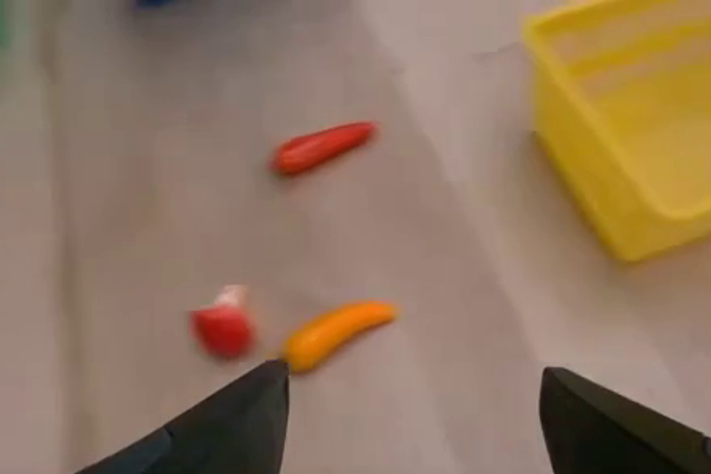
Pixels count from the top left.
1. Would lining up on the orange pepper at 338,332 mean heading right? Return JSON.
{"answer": false}
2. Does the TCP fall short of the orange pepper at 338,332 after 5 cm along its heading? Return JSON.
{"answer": true}
